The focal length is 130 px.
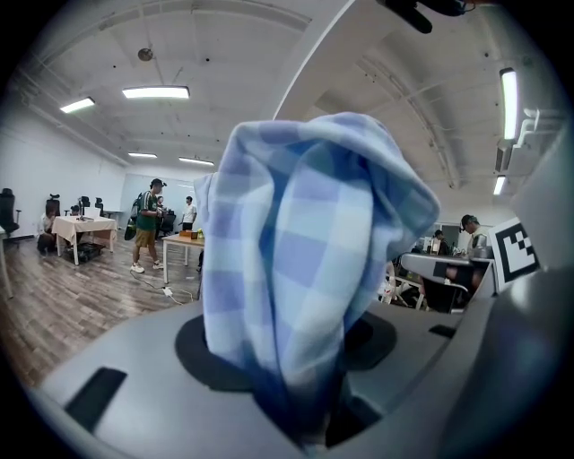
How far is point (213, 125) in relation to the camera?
3.054m

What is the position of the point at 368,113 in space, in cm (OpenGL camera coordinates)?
(166.3, 232.5, -202.1)

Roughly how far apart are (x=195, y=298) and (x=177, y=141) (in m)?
5.156

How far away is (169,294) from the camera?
1.436 m

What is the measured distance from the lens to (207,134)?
3.486m

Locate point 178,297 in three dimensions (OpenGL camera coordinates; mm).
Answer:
(-1534, -1004, -1496)

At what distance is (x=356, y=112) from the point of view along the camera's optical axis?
210.0cm

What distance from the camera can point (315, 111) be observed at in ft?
7.908

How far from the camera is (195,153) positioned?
435.6cm

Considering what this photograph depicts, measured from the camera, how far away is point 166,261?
1.706 m

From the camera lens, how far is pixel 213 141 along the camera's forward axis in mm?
3846

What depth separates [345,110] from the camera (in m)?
2.136

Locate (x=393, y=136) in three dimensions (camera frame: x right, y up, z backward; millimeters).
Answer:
(2596, 2205, -2415)
